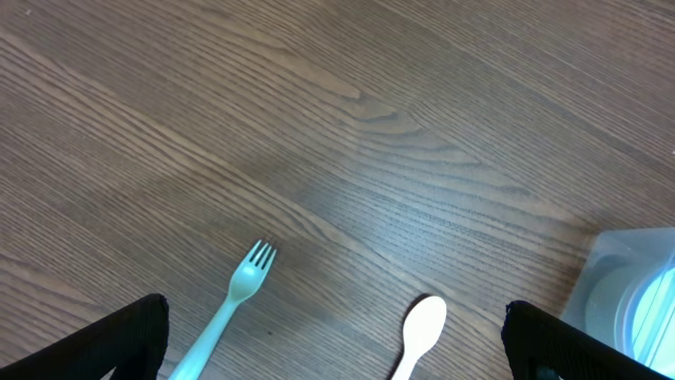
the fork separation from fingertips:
0.22 metres
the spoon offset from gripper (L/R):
0.08 metres to the right
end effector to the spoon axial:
0.15 metres
